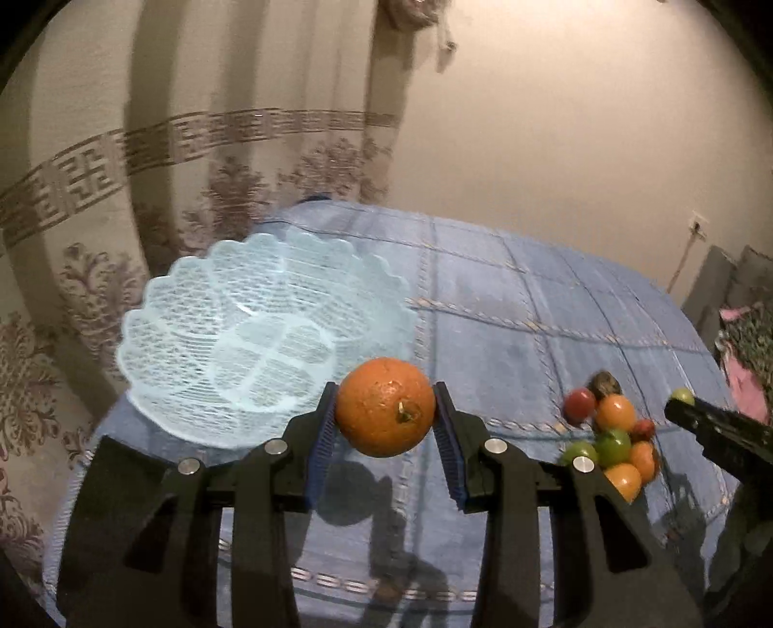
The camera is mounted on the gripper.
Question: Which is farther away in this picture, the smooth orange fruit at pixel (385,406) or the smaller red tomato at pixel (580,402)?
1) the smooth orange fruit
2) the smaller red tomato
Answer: 2)

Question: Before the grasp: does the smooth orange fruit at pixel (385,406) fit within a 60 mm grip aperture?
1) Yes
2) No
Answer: 1)

